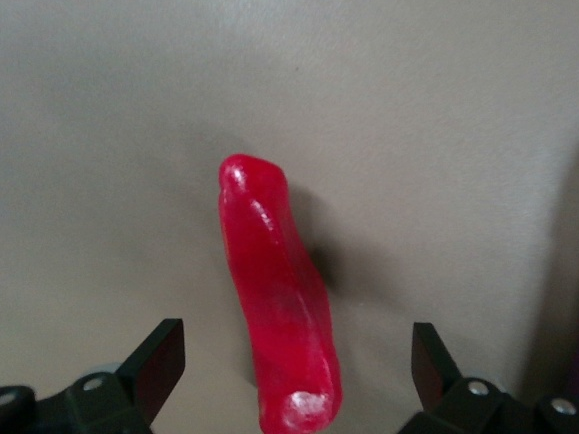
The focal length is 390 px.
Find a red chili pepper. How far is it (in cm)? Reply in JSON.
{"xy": [278, 283], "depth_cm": 15.1}
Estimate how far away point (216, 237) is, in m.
0.194
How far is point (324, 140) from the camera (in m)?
0.180
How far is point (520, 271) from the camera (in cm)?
17.6
